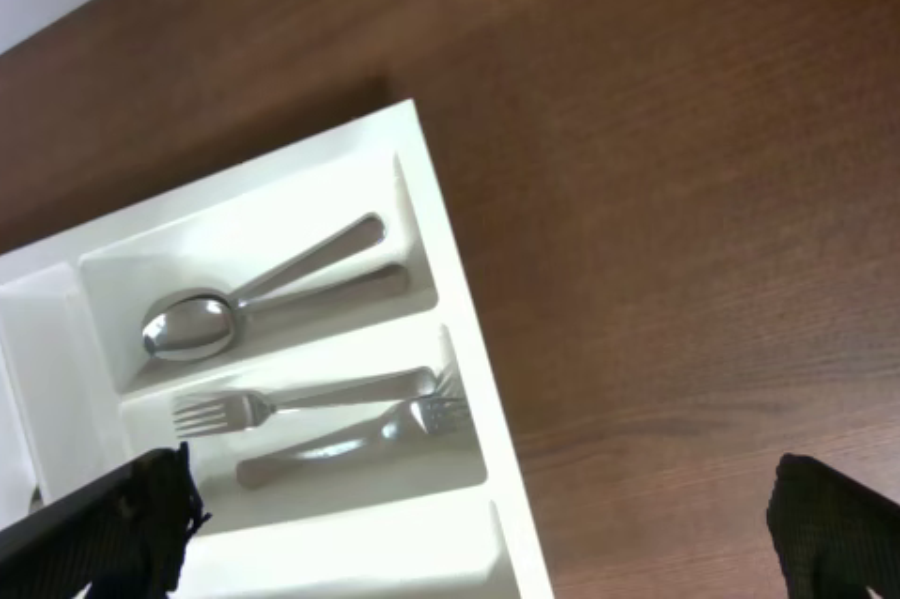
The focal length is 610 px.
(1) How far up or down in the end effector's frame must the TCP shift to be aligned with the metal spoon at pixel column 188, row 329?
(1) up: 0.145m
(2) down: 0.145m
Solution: (2)
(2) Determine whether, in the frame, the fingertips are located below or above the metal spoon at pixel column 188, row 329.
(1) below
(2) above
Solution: (1)
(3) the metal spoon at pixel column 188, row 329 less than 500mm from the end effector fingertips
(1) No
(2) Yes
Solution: (2)
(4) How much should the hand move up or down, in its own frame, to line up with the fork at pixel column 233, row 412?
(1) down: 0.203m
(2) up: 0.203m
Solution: (1)
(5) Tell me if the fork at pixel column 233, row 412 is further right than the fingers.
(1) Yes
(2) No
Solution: (2)
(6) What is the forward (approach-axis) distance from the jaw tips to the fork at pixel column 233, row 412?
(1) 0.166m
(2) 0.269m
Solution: (2)
